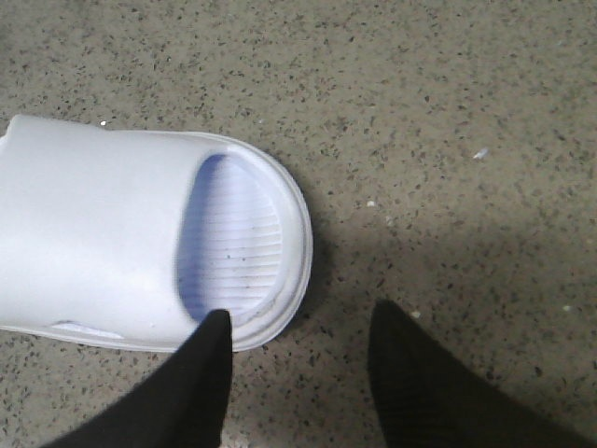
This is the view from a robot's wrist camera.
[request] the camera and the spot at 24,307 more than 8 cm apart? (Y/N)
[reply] Y
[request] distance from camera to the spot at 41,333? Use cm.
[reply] It's 18.6 cm away.
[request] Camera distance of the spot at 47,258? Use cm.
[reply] It's about 16.8 cm away.
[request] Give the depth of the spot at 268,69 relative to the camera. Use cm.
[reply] 24.6 cm, roughly.
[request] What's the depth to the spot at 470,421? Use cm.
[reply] About 6.5 cm.
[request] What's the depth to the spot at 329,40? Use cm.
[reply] Maybe 24.6 cm.
